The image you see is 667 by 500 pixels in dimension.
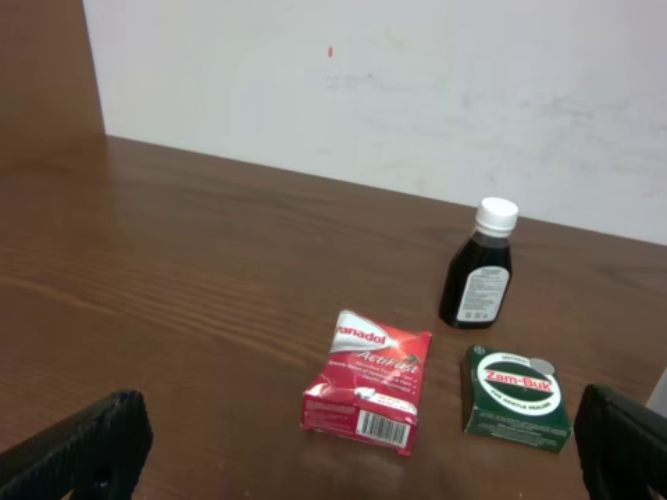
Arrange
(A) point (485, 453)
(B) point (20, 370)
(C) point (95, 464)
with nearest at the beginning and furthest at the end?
1. (C) point (95, 464)
2. (A) point (485, 453)
3. (B) point (20, 370)

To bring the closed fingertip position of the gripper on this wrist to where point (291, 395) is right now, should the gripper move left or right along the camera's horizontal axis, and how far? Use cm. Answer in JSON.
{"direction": "left", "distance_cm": 3.2}

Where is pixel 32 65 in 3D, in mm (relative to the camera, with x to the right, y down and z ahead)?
(-381, -234, 584)

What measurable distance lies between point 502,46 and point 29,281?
52.9 centimetres

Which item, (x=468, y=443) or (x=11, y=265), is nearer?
(x=468, y=443)

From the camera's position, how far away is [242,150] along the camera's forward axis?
66.4 cm

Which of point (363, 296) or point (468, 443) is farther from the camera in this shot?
point (363, 296)

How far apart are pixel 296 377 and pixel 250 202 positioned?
291 millimetres

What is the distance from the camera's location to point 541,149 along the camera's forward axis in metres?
0.54

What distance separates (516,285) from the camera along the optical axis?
1.472ft

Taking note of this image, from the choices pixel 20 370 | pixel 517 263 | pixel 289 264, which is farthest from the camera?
pixel 517 263

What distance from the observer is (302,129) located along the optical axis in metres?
0.62

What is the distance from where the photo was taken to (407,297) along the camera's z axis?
416 mm

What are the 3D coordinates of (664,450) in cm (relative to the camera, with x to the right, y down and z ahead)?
(4.8, 2.9, 6.2)

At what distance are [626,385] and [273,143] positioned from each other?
506mm

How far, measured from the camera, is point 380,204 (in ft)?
1.92

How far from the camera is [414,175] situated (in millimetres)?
604

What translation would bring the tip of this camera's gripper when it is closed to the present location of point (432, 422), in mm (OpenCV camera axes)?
(63, 81, 202)

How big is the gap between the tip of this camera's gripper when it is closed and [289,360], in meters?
0.25

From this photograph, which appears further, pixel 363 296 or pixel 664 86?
pixel 664 86

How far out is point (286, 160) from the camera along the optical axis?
2.133 feet

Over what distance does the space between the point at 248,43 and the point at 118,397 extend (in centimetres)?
58.3

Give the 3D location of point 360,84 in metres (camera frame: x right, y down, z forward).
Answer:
(0.035, -0.209, 0.567)

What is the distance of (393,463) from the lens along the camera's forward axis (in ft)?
0.89

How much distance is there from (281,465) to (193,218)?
1.055 ft

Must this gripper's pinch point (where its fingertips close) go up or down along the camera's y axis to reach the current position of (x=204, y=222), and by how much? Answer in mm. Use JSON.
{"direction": "up", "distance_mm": 64}

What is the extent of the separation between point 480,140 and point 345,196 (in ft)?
0.60
